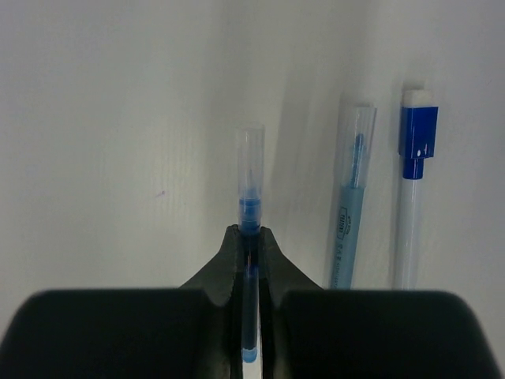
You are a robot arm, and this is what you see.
### Camera distance of the light blue pen at (358, 118)? [inches] A rough figure will do. Just the number.
6

### Determine the distance from the light blue pen at (358, 118) to the blue cap at (418, 122). [inches] A rough figure will do. Just the number.
1

